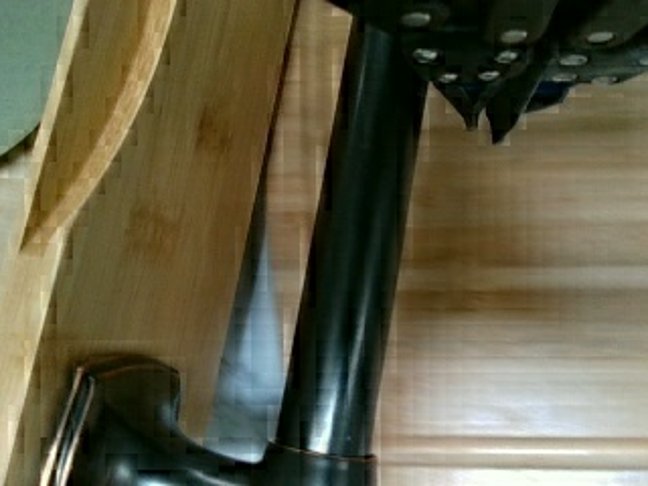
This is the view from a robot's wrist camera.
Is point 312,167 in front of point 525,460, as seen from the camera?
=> No.
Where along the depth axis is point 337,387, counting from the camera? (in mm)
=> ~120 mm.
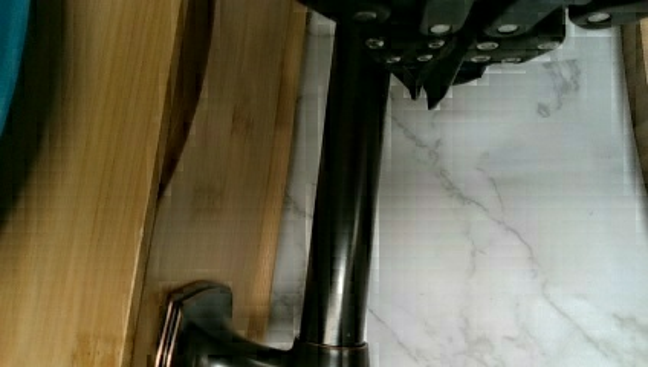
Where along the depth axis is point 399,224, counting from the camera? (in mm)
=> ~235 mm.
